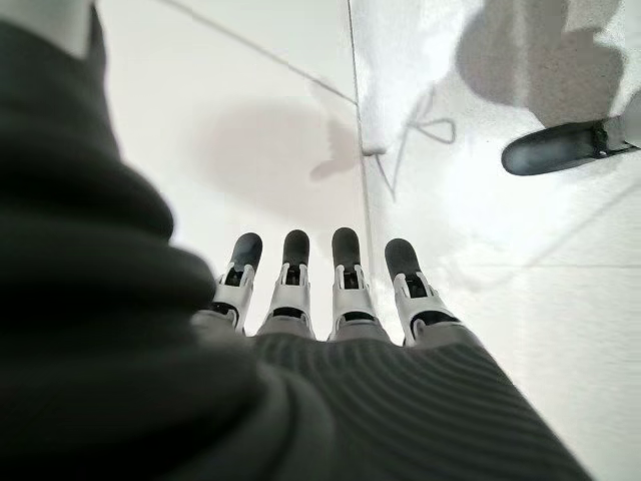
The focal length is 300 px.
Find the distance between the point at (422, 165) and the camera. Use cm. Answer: 52.9 centimetres.
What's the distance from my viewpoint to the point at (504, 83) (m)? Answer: Estimated at 0.457 metres.
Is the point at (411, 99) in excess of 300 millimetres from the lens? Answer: yes
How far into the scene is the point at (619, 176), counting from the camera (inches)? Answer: About 16.5 inches from the camera.
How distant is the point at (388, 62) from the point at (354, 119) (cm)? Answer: Close to 15.3 centimetres.
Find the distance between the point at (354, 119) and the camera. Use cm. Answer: 46.4 centimetres from the camera.
